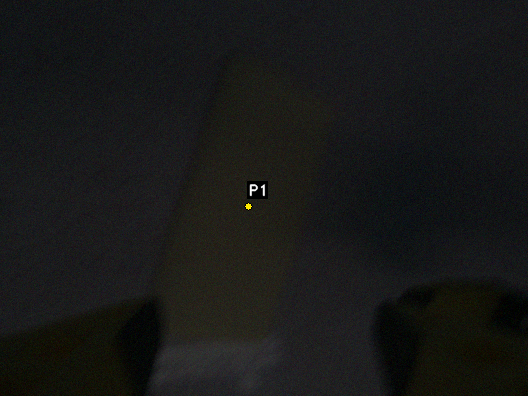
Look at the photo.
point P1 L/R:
left
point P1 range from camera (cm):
23.3
